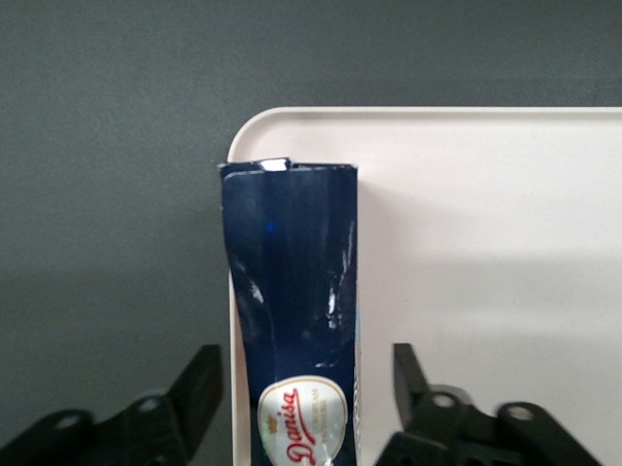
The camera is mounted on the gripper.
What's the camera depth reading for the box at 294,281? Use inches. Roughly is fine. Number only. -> 5
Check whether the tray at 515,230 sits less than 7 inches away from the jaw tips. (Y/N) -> Y
